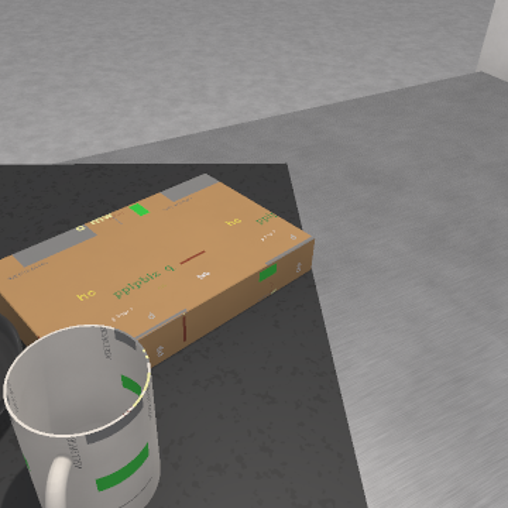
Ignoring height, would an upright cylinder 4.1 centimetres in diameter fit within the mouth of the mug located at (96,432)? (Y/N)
Y
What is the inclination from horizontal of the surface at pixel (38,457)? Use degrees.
89
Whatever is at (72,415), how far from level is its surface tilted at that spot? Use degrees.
90
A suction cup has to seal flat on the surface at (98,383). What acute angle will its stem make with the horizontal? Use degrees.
0
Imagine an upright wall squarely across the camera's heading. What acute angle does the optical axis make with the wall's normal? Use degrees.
38
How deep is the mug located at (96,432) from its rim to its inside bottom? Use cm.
9.4
